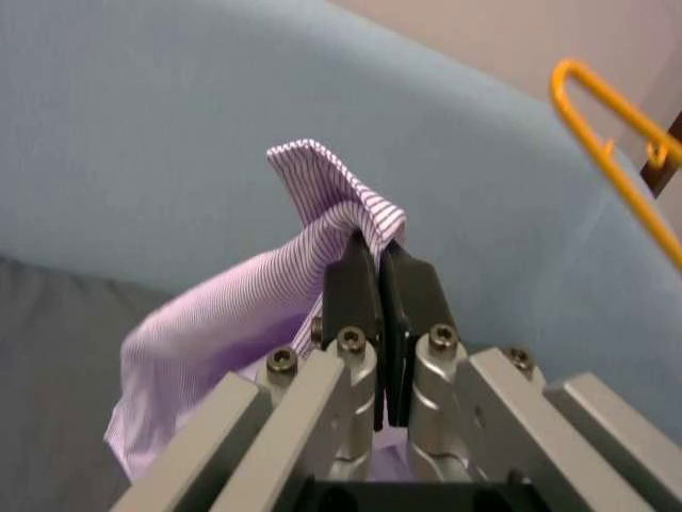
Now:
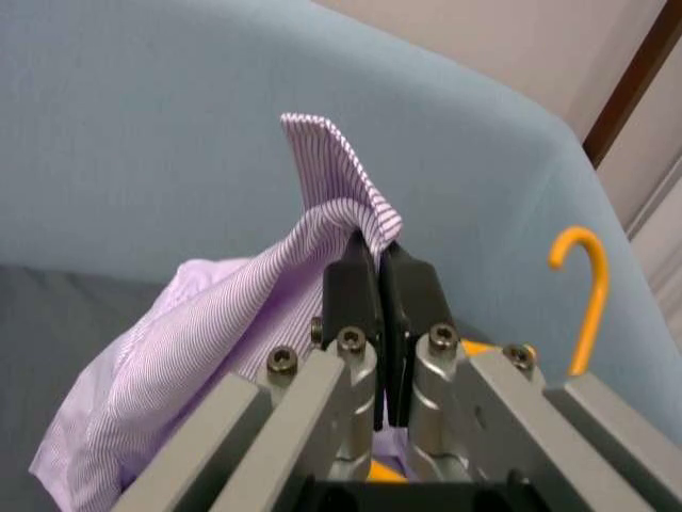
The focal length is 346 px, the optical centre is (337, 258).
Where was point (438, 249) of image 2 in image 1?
[481, 274]
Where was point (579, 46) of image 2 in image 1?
[634, 67]
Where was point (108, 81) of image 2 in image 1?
[156, 85]
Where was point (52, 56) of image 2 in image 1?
[105, 58]
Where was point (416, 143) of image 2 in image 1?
[463, 161]
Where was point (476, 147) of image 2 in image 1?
[526, 168]
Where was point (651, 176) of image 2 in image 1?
out of view
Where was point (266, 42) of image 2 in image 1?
[316, 50]
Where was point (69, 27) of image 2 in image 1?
[123, 30]
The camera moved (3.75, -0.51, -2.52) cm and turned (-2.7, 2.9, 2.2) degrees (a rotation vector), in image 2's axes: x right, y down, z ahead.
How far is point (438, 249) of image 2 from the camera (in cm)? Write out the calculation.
In image 1: (481, 274)
Lens distortion: small
Without the rotation = (481, 274) rotated by (2.7, -2.9, -2.2) degrees = (461, 252)
Disparity in x = 461 - 438 = 23 px
Pixels from centre = 461 - 337 = 124 px
Depth = (focal length * move right - pixels from centre * move ahead) / disparity = (346 * 3.75 - 124 * (-2.52)) / 23 = (1297.5 - (-312.48)) / 23 = 1609.98 / 23 = 70.0 cm
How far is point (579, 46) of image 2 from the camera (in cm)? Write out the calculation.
In image 1: (634, 67)
Lens distortion: small, but non-square pixels can throw off triangulation
Depth: about 73.7 cm
